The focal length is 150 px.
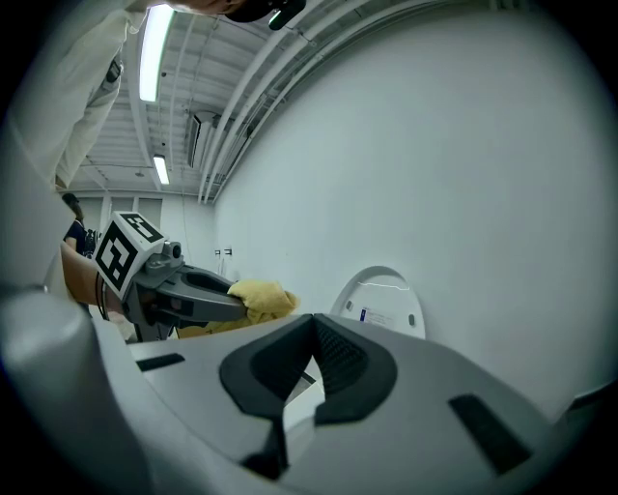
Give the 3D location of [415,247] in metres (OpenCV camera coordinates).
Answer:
(0.376, 0.013, 0.465)

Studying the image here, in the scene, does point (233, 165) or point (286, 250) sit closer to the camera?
point (286, 250)

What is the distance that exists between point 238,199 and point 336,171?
1648mm

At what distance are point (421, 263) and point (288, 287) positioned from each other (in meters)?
0.852

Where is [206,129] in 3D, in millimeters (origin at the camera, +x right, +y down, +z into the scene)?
(-1349, -1473, 1331)

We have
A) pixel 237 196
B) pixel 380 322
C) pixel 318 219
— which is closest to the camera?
pixel 380 322

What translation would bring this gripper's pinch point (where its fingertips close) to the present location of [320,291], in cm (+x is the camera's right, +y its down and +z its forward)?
(5.4, 21.5, 70.3)

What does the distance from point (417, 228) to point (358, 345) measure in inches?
21.45

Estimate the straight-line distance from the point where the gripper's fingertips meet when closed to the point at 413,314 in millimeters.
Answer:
487

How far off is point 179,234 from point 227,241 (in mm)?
2109

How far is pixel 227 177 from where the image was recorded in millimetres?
2365

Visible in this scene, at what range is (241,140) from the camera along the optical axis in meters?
1.661

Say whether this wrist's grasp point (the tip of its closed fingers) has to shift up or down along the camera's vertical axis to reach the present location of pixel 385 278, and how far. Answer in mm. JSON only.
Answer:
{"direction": "down", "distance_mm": 77}

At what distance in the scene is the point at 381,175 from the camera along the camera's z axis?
0.549 m

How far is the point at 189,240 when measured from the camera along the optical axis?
314.3cm

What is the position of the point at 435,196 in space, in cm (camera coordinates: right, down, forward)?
(43.3, -16.6, 40.7)

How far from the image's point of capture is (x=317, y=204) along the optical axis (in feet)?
2.708

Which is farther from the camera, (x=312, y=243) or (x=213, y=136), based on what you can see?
(x=213, y=136)

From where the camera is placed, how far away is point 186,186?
9.544 feet

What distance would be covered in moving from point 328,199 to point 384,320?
62.0 centimetres

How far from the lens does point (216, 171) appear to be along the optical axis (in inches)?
85.61

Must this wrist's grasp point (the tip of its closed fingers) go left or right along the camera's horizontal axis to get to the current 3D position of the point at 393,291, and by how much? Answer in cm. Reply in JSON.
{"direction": "right", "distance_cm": 30.3}

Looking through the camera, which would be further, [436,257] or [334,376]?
[436,257]

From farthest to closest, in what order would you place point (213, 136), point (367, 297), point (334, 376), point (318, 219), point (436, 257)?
1. point (213, 136)
2. point (318, 219)
3. point (367, 297)
4. point (436, 257)
5. point (334, 376)

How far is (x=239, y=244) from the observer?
179.6 cm

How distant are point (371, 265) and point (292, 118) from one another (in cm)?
133.2

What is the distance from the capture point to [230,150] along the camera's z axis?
179.4cm
